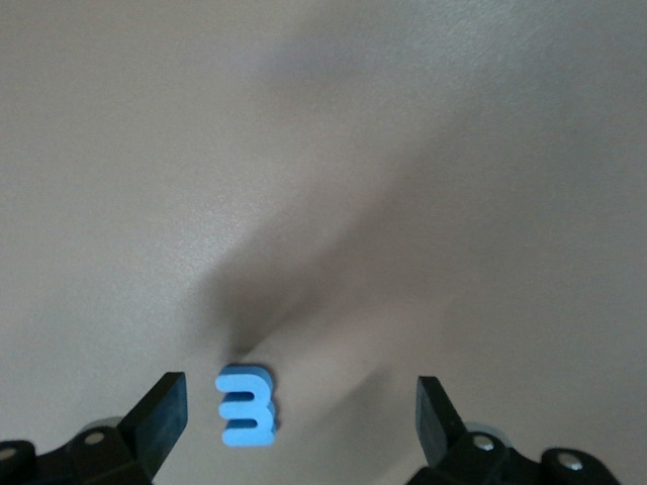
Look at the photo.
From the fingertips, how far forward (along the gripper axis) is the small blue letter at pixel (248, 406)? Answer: 10mm
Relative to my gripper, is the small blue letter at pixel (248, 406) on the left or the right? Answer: Left
